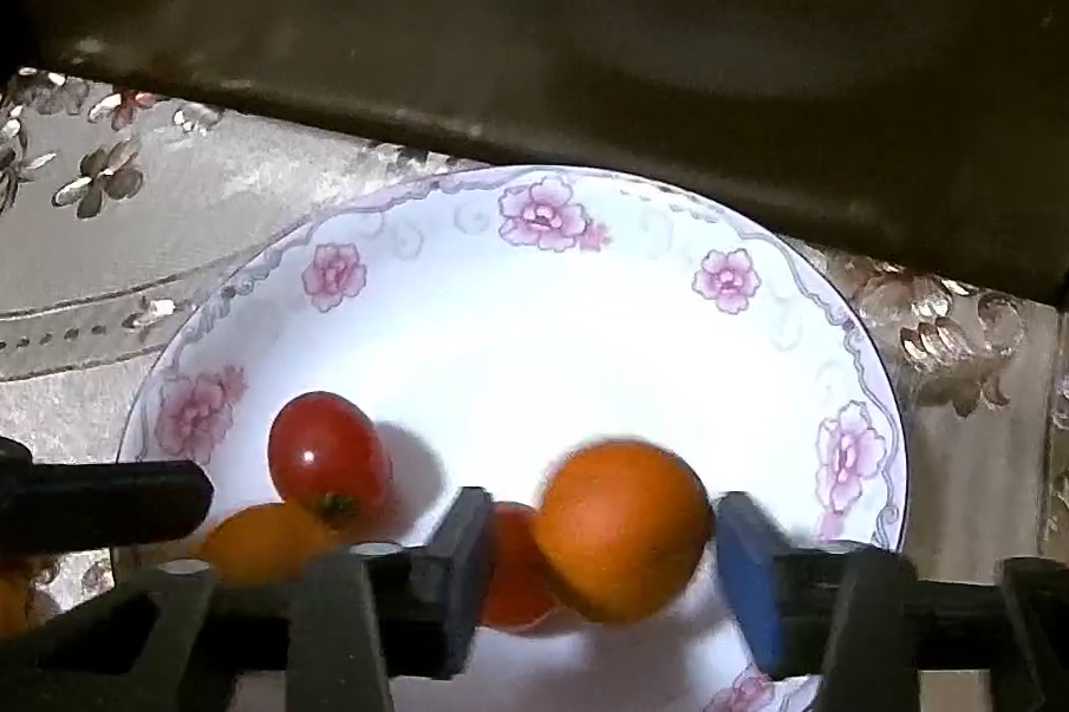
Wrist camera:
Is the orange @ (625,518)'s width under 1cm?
No
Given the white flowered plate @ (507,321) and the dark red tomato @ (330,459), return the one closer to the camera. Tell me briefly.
The dark red tomato is closest.
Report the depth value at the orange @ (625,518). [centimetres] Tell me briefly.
Depth: 12.5cm.
